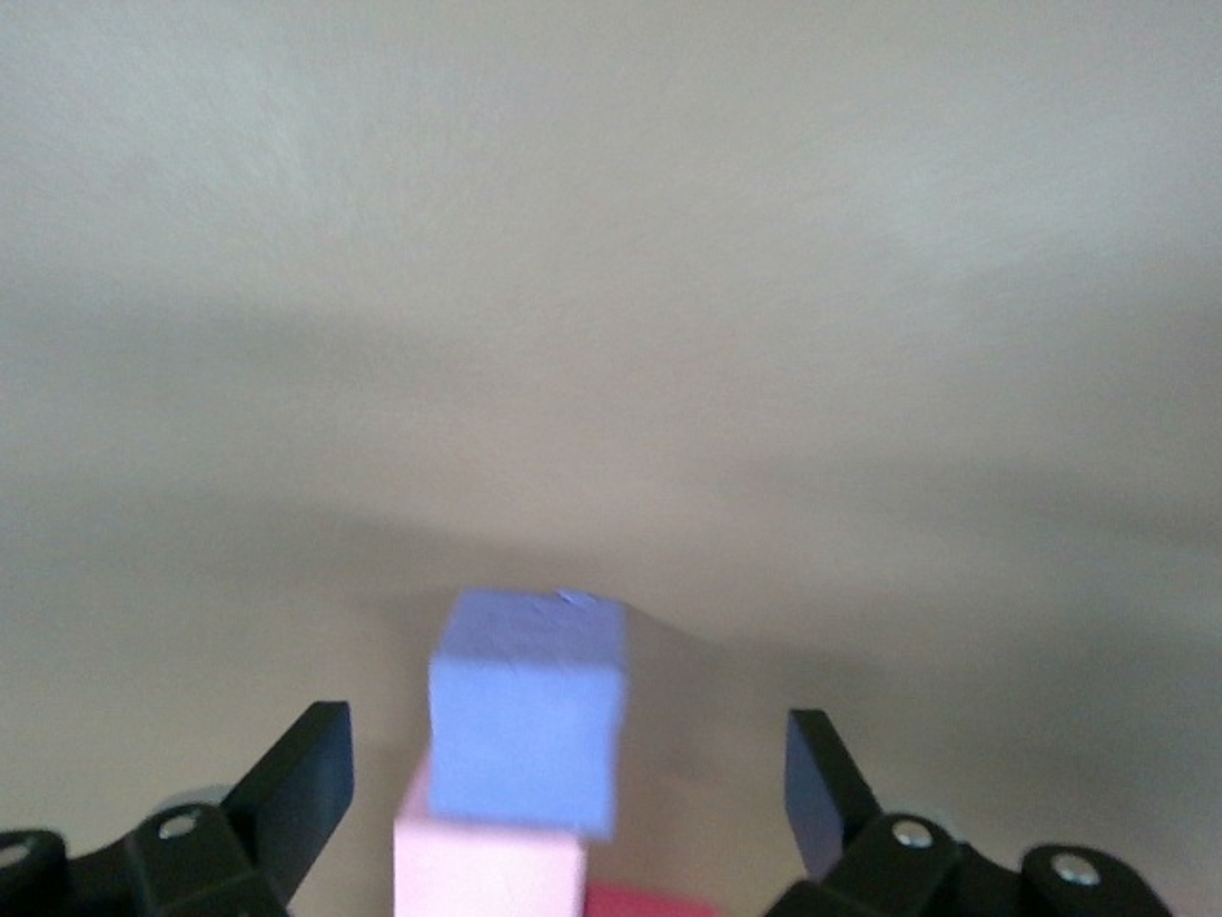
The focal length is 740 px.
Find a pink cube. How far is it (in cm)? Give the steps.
Position in the image: (489, 872)
Edge pixels: (394, 841), (577, 841)
Size in pixels = 577 − 394 = 183 px
Physical size ≈ 6.3 cm
Depth = focal length × physical size / size in pixels = 740 × 6.3 / 183 = 25.5 cm
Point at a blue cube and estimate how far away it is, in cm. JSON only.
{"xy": [527, 709], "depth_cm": 24.2}
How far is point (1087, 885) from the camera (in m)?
0.093
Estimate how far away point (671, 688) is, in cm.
30.3
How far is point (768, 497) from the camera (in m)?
0.285
